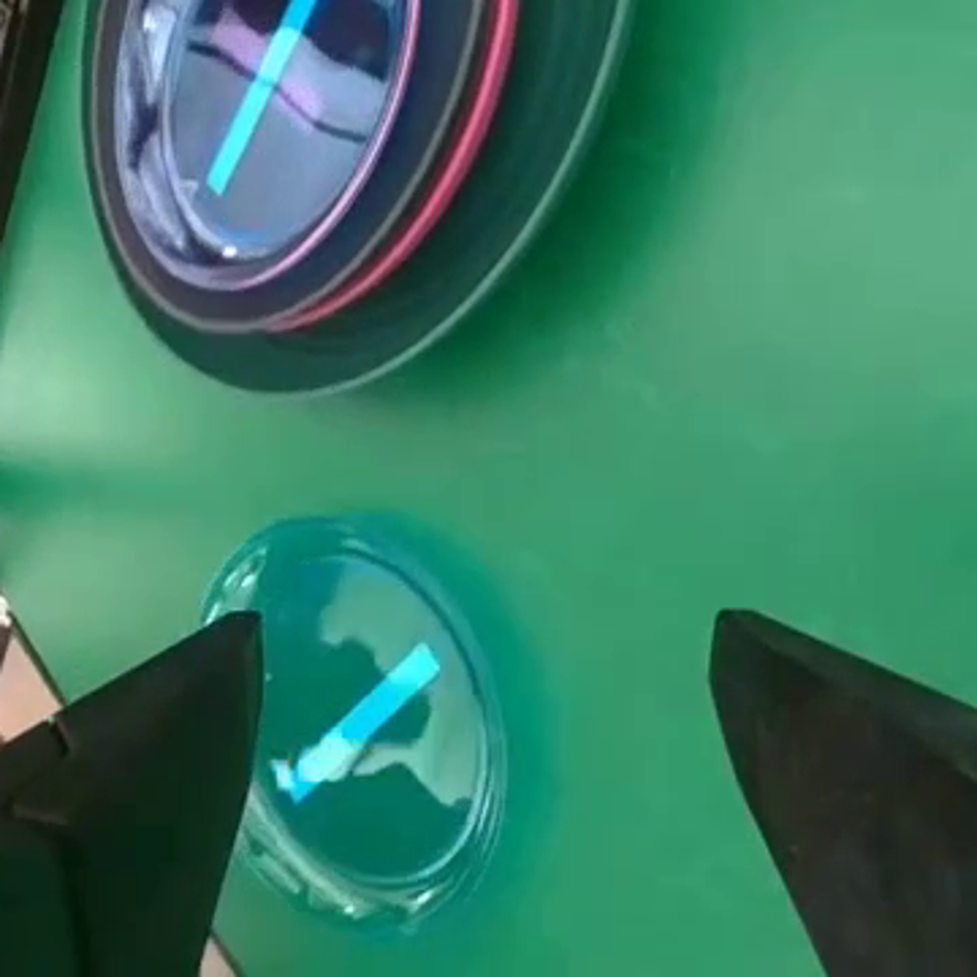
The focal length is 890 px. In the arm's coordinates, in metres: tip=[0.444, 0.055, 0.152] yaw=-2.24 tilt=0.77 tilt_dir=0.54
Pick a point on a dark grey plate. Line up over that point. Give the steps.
Dark grey plate: pixel (340, 343)
Spot straight below the gripper: (846, 520)
Error right in the image ≈ -0.146 m
Error up in the image ≈ 0.048 m
Image right, in the arm's axes = (cos(yaw), sin(yaw)) = (cos(-2.24), sin(-2.24)) = (-0.620, -0.784)
Image up, in the arm's axes = (-sin(yaw), cos(yaw)) = (0.784, -0.620)
Move = error right × image right + error up × image up = -0.146 × (-0.620, -0.784) + 0.048 × (0.784, -0.620) = (0.128, 0.085) m
Goal = tip + move = (0.444, 0.055) + (0.128, 0.085) = (0.572, 0.140) m
Length of the move = √(0.128² + 0.085²) = 0.154 m
Lined up before the move (within 0.02 m)? 0.154 ≥ 0.02, so no
